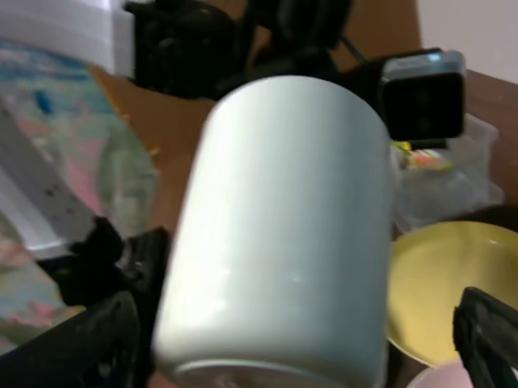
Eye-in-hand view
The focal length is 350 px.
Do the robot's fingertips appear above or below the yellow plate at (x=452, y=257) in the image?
The robot's fingertips appear below the yellow plate at (x=452, y=257) in the image.
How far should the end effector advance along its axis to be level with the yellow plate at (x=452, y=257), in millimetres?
265 mm more.
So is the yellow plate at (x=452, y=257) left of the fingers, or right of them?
Confirmed: right.
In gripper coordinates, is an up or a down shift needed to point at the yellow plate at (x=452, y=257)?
You'd move down.
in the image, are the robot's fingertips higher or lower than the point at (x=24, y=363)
In the image, the robot's fingertips appear higher than the point at (x=24, y=363).
